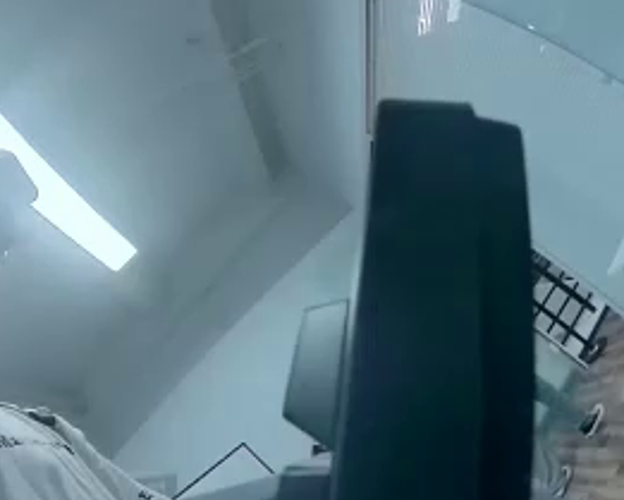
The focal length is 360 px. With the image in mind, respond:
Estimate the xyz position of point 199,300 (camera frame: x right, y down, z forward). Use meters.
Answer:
(-0.962, 0.411, 3.068)

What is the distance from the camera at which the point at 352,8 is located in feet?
5.569

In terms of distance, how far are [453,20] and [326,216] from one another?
6.762ft

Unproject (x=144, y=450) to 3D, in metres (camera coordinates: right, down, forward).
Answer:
(-1.379, 1.528, 2.543)

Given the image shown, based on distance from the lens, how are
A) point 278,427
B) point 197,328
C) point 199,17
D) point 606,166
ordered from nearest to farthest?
point 606,166 < point 199,17 < point 278,427 < point 197,328

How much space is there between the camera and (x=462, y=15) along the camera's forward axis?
51.76 inches

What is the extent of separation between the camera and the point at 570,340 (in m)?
2.584

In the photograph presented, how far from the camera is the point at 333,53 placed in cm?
205.4

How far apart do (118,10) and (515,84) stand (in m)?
2.005

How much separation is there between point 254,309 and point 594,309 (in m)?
2.987

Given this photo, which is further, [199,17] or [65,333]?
[65,333]

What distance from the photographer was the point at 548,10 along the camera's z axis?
40.33 inches

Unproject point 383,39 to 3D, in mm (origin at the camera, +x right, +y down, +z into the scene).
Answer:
(333, -1091, 1743)

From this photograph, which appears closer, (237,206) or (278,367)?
(278,367)

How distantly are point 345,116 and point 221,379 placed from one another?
6.963 ft

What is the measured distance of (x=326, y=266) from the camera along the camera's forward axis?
3.002 metres

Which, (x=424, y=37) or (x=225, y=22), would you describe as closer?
(x=424, y=37)

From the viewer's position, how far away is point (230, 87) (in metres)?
2.608

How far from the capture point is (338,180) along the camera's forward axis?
10.312ft

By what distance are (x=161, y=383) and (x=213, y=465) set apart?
0.848m

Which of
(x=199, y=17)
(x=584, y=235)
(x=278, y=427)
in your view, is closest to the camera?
(x=584, y=235)

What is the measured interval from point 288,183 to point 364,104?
147.6 centimetres

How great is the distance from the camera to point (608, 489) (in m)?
1.064
